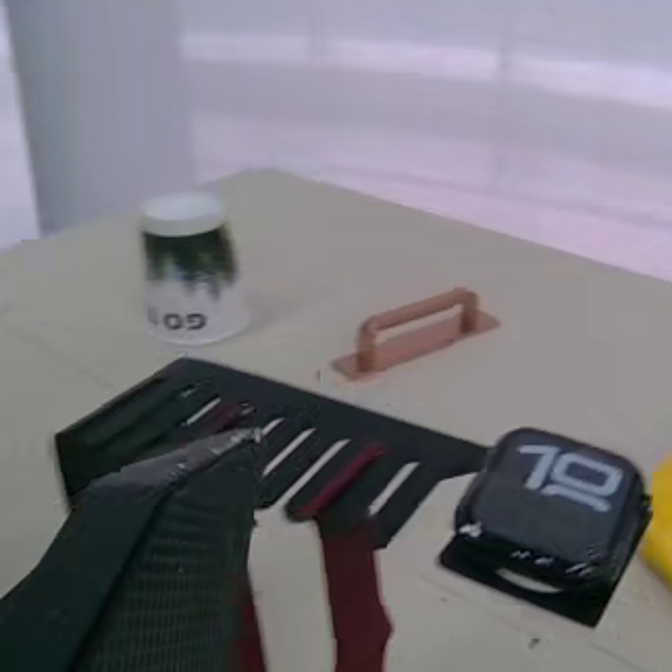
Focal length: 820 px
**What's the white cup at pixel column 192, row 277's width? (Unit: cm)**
Around 6.4 centimetres, I'd say.

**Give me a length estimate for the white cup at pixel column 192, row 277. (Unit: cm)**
My estimate is 11.0 centimetres.

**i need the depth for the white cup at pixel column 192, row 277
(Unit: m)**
Around 0.575 metres.

